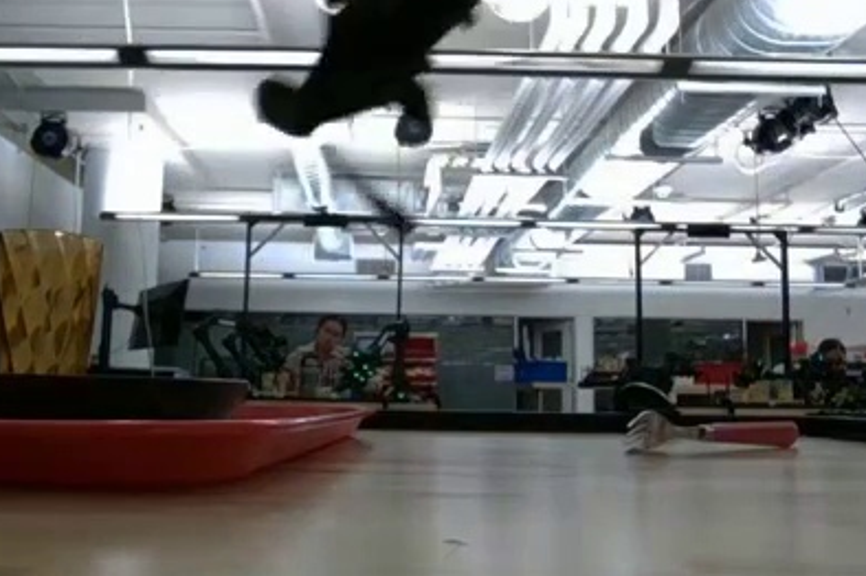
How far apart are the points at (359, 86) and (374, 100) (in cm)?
2.3
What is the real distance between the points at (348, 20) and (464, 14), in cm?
8.4
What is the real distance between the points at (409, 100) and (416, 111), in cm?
3.3
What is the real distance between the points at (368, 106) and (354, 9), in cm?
6.6
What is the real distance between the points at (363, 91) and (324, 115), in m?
0.032
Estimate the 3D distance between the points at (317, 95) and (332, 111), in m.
0.016
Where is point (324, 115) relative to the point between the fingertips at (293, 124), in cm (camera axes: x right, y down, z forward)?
2.2, -0.5, -0.4
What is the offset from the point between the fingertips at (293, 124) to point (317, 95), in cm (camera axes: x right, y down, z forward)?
1.8, -1.6, -1.3
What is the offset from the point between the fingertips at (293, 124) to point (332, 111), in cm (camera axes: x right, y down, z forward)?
2.8, -0.8, -0.4
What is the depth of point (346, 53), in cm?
48.3
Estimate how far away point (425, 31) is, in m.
0.472
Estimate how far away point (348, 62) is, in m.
0.481
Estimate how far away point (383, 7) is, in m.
0.421
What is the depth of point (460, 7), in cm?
47.9
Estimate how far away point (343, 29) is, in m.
0.463
